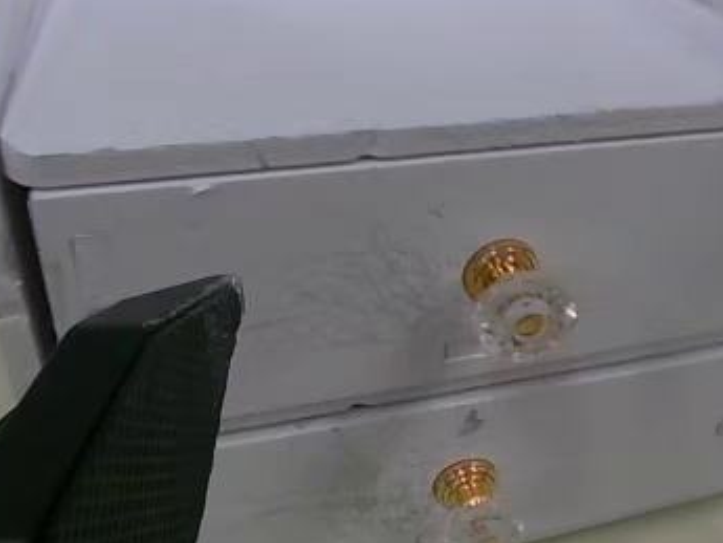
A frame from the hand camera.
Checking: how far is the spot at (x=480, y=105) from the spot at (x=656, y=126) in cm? 3.2
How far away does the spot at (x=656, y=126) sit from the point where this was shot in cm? 14.0
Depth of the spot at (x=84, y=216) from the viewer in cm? 12.2
